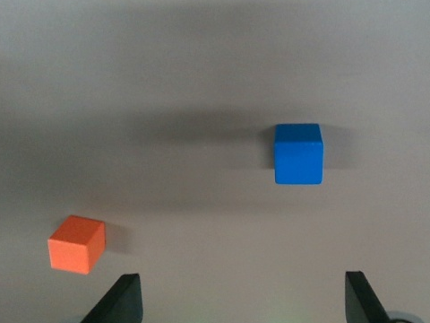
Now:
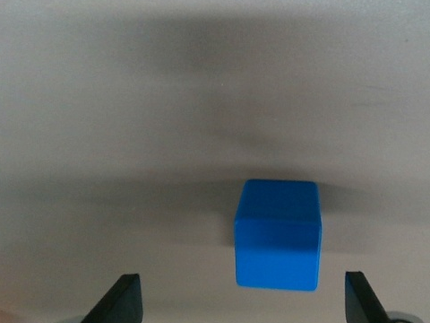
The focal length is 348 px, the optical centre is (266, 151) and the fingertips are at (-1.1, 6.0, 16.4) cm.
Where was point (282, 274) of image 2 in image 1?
[302, 174]
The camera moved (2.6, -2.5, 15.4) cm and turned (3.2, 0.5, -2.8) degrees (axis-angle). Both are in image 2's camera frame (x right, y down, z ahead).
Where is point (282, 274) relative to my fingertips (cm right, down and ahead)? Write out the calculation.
Match in image 1: (302, 174)
Lens distortion: small
Corrected for the turn = (302, 174) rotated by (-3.2, -0.5, 2.8) degrees = (297, 195)
Shift in y = 195 - 274 = -79 px
Pixels from centre = 195 - 151 = 44 px
Depth = (focal length × move down - pixels from centre × move ahead) / shift = (348 × (-2.5) - 44 × 15.4) / (-79) = (-870 - 677.6) / (-79) = -1547.6 / (-79) = 19.6 cm
Right of the camera = (x - centre x) × depth / focal length = (282 - 266) × 19.6 / 348 = 0.9 cm
Down from the camera = (y - centre y) × depth / focal length = (274 - 151) × 19.6 / 348 = 6.9 cm
Offset = (right, down, depth) - fingertips = (0.9, 6.9, 19.6) - (-1.1, 6.0, 16.4) = (2.0, 0.9, 3.2) cm
Between the fingers? no
